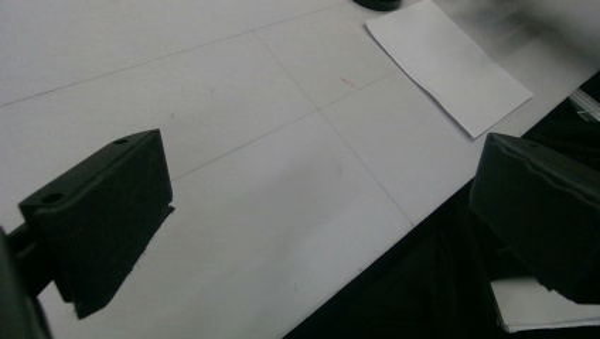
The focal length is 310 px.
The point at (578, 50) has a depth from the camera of 35.3cm.
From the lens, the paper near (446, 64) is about 28.7cm away.
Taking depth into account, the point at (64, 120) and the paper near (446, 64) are 30.6cm apart.
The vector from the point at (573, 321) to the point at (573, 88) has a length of 24.1cm.
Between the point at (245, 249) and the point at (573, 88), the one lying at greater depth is the point at (573, 88).
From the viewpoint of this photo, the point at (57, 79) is 19.5cm away.
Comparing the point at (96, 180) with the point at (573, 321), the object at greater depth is the point at (573, 321).
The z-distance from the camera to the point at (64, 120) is 18.3cm.
